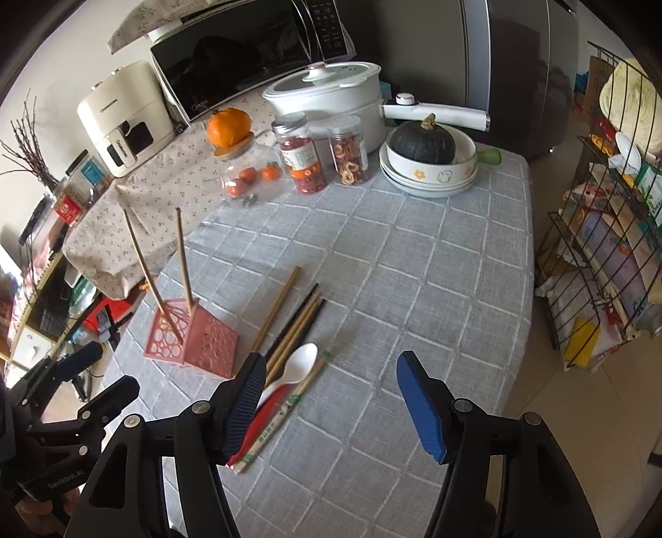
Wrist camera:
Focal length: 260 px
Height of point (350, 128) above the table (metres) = 0.11
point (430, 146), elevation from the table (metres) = 0.09
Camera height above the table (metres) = 0.28
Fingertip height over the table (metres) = 0.16
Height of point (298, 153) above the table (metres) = 0.09
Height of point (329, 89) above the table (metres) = 0.17
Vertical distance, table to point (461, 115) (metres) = 0.10
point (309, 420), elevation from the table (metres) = 0.00
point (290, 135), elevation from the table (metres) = 0.12
